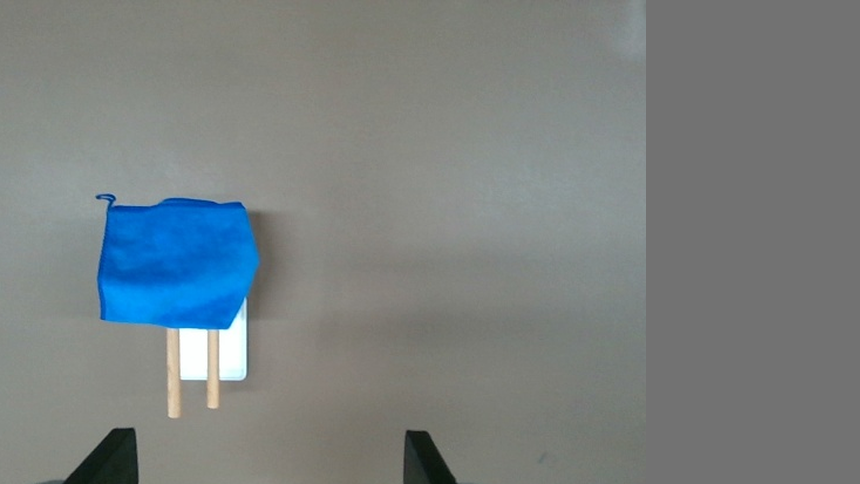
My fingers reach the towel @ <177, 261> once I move 118 mm left, 61 mm up and 319 mm forward.
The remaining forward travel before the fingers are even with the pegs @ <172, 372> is 350 mm.
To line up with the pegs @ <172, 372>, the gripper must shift left.
